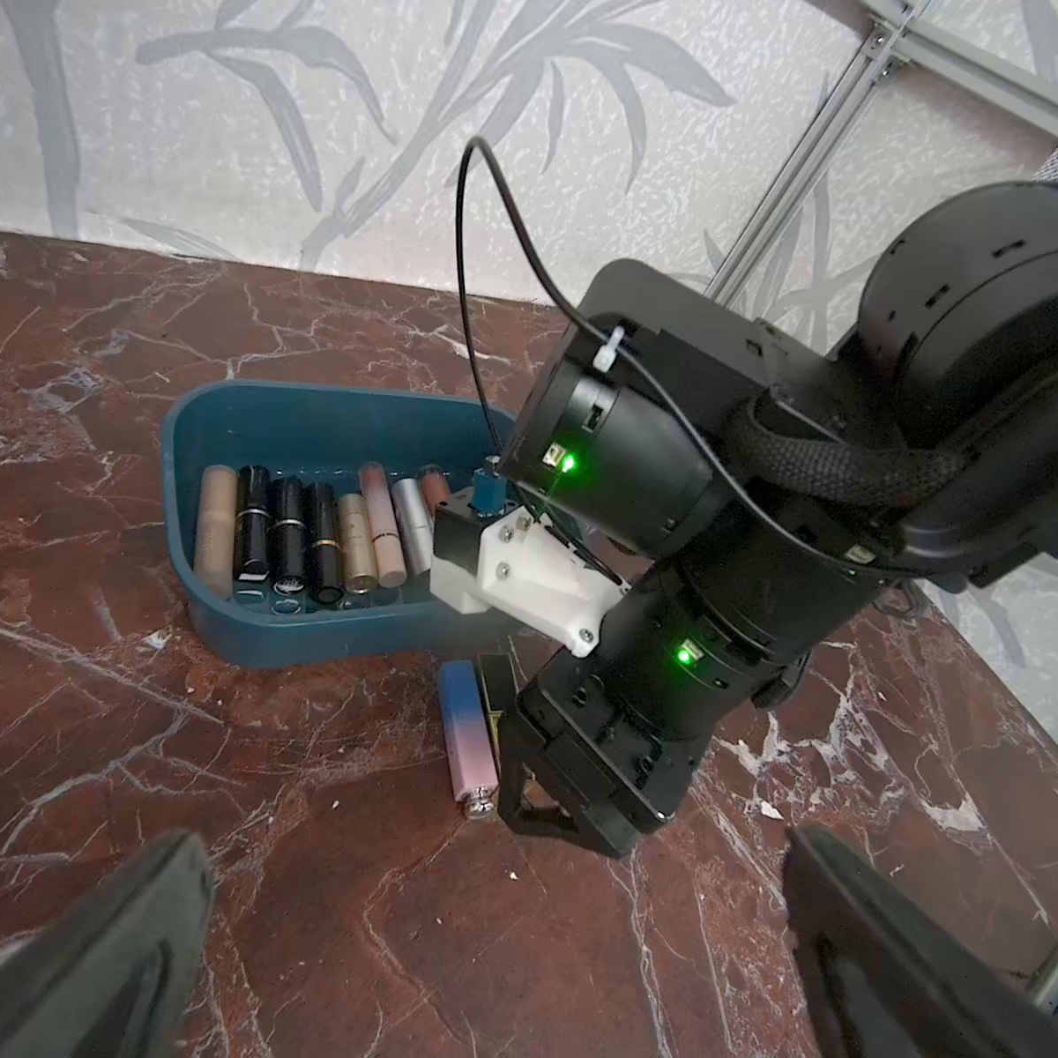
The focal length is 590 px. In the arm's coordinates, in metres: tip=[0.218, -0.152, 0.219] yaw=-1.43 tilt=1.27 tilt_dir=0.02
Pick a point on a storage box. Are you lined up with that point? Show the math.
Storage box: pixel (290, 637)
Going straight down, the gripper lands at: (292, 1033)
Offset right in the picture ~ -0.040 m
Offset up in the picture ~ 0.134 m
Picture right, in the arm's axes = (cos(yaw), sin(yaw)) = (cos(-1.43), sin(-1.43)) = (0.140, -0.990)
Picture up, in the arm's axes = (-sin(yaw), cos(yaw)) = (0.990, 0.140)
Move = offset right * picture right + offset up * picture up = -0.040 * (0.140, -0.990) + 0.134 * (0.990, 0.140) = (0.127, 0.058) m
Target = tip + move = (0.218, -0.152) + (0.127, 0.058) = (0.345, -0.094) m
Distance to move = sqrt(0.127**2 + 0.058**2) = 0.140 m
Lined up (within 0.02 m)? 0.140 >= 0.02, so no
